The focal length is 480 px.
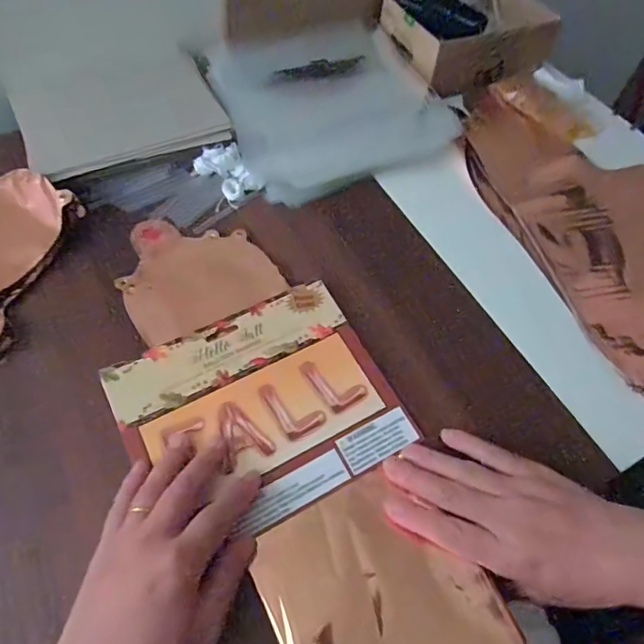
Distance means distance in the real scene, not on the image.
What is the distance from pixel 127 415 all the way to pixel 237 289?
135 millimetres

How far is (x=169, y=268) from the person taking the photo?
42.0 cm

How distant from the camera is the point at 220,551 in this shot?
0.287 m

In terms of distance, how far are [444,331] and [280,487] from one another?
7.34 inches

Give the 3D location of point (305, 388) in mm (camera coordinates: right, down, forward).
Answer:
(-12, 51, 369)

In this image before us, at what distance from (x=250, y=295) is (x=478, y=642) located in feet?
0.961

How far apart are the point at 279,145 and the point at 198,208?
113 mm

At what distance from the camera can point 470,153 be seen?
521 millimetres

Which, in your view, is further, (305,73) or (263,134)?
(305,73)

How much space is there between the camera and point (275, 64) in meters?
0.548

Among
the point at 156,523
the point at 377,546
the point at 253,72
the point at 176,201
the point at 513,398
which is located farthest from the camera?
the point at 253,72

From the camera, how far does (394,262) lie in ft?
1.461

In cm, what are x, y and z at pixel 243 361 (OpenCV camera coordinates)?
(-6.2, 3.1, 37.8)

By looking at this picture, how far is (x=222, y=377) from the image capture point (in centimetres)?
37.0

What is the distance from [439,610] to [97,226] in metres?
0.410

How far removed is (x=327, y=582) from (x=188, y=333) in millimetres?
209

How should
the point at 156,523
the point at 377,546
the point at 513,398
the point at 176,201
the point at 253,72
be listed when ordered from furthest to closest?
the point at 253,72 > the point at 176,201 > the point at 513,398 > the point at 377,546 > the point at 156,523

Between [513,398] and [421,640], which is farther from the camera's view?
[513,398]

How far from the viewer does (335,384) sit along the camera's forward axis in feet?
1.215

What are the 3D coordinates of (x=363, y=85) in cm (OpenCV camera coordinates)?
(4.7, -27.1, 54.8)

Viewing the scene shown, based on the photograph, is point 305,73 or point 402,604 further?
point 305,73

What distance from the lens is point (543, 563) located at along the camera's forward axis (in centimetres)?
29.0

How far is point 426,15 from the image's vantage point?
540mm
